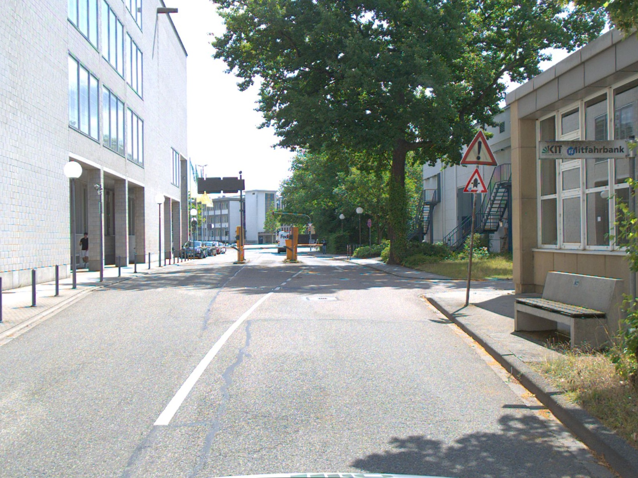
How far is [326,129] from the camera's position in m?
28.2

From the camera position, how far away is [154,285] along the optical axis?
22804mm

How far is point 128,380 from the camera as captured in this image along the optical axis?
22.8 ft

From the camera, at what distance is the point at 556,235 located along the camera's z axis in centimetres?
1597

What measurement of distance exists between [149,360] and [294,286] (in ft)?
41.9

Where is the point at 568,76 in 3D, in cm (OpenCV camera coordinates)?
(526, -328, 1369)

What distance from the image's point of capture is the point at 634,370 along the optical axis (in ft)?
18.8

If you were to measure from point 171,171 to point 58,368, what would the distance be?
4701 centimetres

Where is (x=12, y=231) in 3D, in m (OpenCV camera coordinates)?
(-9.75, -0.23, 20.34)

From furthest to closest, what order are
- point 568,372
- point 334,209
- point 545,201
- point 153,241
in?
1. point 334,209
2. point 153,241
3. point 545,201
4. point 568,372

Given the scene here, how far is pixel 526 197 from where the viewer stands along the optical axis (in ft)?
53.8

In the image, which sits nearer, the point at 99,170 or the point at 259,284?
the point at 259,284

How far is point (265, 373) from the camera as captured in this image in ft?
23.8

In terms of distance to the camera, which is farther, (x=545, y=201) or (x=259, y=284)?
(x=259, y=284)

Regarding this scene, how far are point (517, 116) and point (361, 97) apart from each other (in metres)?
20.3

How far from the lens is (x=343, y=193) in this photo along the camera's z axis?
64.8 m

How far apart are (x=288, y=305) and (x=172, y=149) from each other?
1665 inches

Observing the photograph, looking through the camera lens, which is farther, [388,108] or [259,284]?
[388,108]

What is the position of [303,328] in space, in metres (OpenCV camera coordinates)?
(-0.26, 1.45, 10.90)

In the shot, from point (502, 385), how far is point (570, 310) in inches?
81.1

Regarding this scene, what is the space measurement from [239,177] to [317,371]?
37116 mm

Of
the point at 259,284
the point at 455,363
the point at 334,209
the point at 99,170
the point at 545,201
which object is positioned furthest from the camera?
the point at 334,209

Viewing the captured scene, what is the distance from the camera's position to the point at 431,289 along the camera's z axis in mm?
19650
